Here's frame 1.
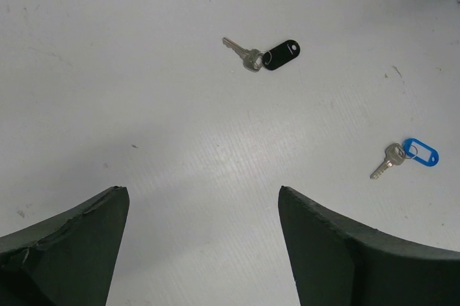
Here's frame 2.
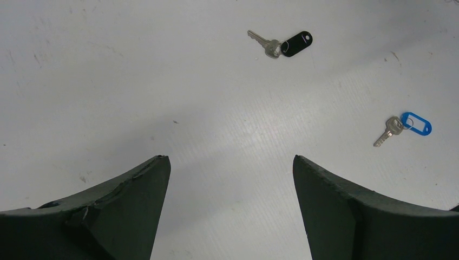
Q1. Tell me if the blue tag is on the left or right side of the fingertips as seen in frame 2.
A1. Right

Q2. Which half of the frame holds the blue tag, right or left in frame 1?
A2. Right

